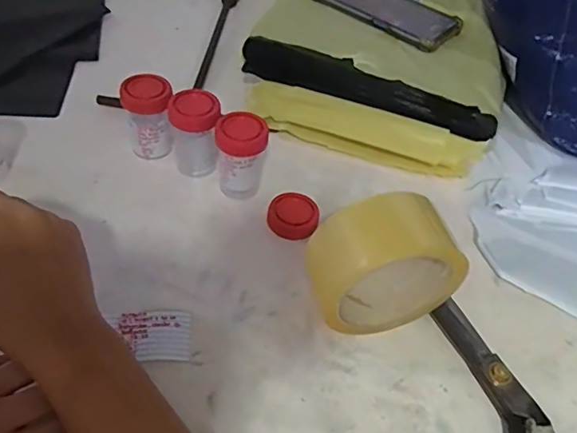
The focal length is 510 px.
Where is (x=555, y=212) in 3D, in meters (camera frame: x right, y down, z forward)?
(0.250, -0.004, 0.478)

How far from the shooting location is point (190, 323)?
0.367m

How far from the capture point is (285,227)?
1.414 ft

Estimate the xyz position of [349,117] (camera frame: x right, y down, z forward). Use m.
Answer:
(0.060, -0.097, 0.497)

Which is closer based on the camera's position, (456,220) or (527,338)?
(527,338)

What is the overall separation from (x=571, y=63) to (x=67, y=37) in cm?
52.6

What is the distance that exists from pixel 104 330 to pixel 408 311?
209 millimetres

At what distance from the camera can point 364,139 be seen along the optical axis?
1.649ft

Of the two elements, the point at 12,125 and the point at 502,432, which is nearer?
the point at 502,432

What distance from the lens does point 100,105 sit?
515mm

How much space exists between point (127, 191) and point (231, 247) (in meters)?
0.114

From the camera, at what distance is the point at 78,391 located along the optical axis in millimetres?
258

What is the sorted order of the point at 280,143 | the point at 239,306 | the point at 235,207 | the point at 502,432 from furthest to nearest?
the point at 280,143, the point at 235,207, the point at 239,306, the point at 502,432

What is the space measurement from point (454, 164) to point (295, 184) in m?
0.155

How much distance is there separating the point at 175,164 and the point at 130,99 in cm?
7.2

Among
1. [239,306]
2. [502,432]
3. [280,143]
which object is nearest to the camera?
[502,432]

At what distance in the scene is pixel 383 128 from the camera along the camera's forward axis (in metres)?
0.495

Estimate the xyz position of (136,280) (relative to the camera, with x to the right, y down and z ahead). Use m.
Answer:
(-0.113, 0.047, 0.384)

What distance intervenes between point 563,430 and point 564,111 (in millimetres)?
308

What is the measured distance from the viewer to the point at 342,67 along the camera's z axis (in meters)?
0.495

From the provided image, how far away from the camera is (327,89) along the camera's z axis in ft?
1.664

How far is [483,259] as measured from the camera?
16.94 inches
